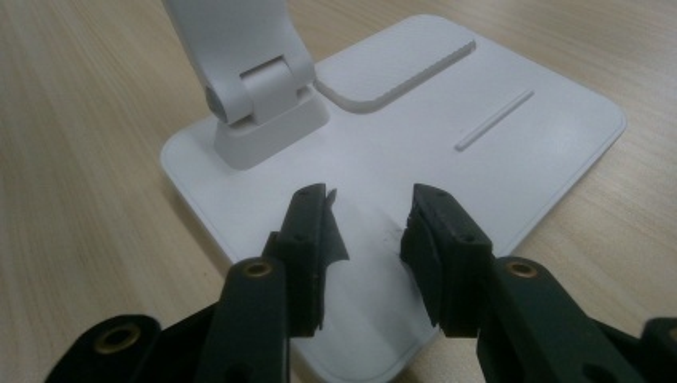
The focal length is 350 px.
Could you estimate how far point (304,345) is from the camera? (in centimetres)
9.5
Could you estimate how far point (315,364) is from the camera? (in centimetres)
9.2
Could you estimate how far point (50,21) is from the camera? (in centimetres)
24.7
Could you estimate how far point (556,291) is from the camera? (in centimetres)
6.2
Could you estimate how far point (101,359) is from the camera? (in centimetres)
5.2
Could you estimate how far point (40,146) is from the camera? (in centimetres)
16.9
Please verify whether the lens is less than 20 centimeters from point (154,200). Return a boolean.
true
